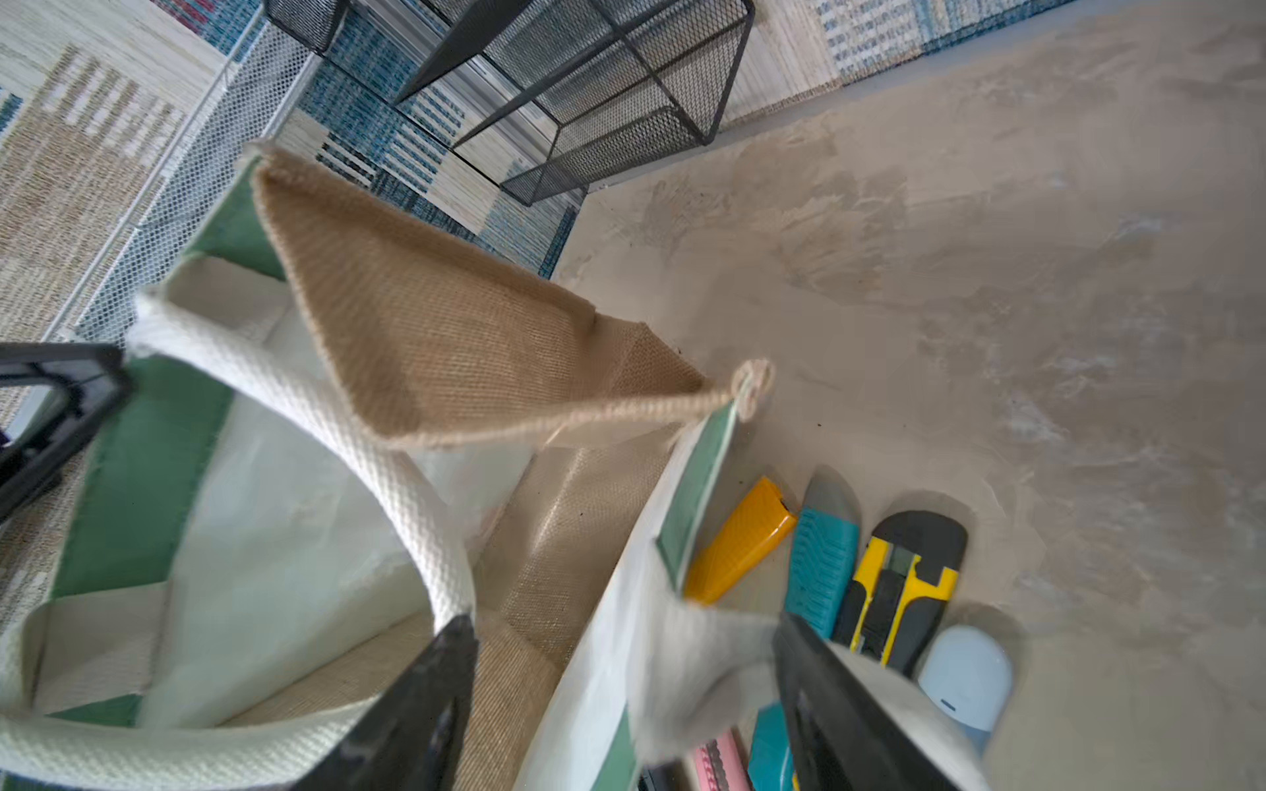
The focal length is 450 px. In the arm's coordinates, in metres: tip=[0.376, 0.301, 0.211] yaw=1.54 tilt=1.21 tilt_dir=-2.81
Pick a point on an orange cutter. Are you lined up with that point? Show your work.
Orange cutter: at (738, 542)
Going straight down, the gripper lands at: (910, 689)
Gap right in the image ≈ -0.074 m
Gap up in the image ≈ 0.078 m
Image right, in the arm's axes = (cos(yaw), sin(yaw)) = (cos(1.54), sin(1.54)) = (0.031, 1.000)
Image up, in the arm's axes = (-sin(yaw), cos(yaw)) = (-1.000, 0.031)
Move = gap right × image right + gap up × image up = -0.074 × (0.031, 1.000) + 0.078 × (-1.000, 0.031) = (-0.080, -0.072) m
Target = tip + move = (0.376, 0.301) + (-0.080, -0.072) = (0.296, 0.229) m
Distance to move = √((-0.080)² + (-0.072)²) = 0.108 m
Lined up (within 0.02 m)? 0.108 ≥ 0.02, so no
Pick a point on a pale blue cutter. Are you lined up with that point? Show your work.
Pale blue cutter: at (966, 677)
Going straight down, the gripper lands at: (910, 689)
Gap right in the image ≈ 0.028 m
Gap up in the image ≈ 0.003 m
Image right, in the arm's axes = (cos(yaw), sin(yaw)) = (cos(1.54), sin(1.54)) = (0.031, 1.000)
Image up, in the arm's axes = (-sin(yaw), cos(yaw)) = (-1.000, 0.031)
Move = gap right × image right + gap up × image up = 0.028 × (0.031, 1.000) + 0.003 × (-1.000, 0.031) = (-0.002, 0.028) m
Target = tip + move = (0.376, 0.301) + (-0.002, 0.028) = (0.374, 0.329) m
Distance to move = √((-0.002)² + 0.028²) = 0.028 m
Lined up (within 0.02 m)? 0.028 ≥ 0.02, so no
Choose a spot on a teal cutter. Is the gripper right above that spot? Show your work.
Teal cutter: at (821, 568)
Going straight down, the gripper lands at: (910, 689)
Gap right in the image ≈ -0.024 m
Gap up in the image ≈ 0.054 m
Image right, in the arm's axes = (cos(yaw), sin(yaw)) = (cos(1.54), sin(1.54)) = (0.031, 1.000)
Image up, in the arm's axes = (-sin(yaw), cos(yaw)) = (-1.000, 0.031)
Move = gap right × image right + gap up × image up = -0.024 × (0.031, 1.000) + 0.054 × (-1.000, 0.031) = (-0.055, -0.022) m
Target = tip + move = (0.376, 0.301) + (-0.055, -0.022) = (0.321, 0.279) m
Distance to move = √((-0.055)² + (-0.022)²) = 0.059 m
Lined up (within 0.02 m)? 0.059 ≥ 0.02, so no
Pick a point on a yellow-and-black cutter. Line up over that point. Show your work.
Yellow-and-black cutter: at (905, 581)
Going straight down, the gripper lands at: (910, 689)
Gap right in the image ≈ 0.017 m
Gap up in the image ≈ 0.042 m
Image right, in the arm's axes = (cos(yaw), sin(yaw)) = (cos(1.54), sin(1.54)) = (0.031, 1.000)
Image up, in the arm's axes = (-sin(yaw), cos(yaw)) = (-1.000, 0.031)
Move = gap right × image right + gap up × image up = 0.017 × (0.031, 1.000) + 0.042 × (-1.000, 0.031) = (-0.041, 0.018) m
Target = tip + move = (0.376, 0.301) + (-0.041, 0.018) = (0.335, 0.319) m
Distance to move = √((-0.041)² + 0.018²) = 0.045 m
Lined up before moving (within 0.02 m)? 0.045 ≥ 0.02, so no
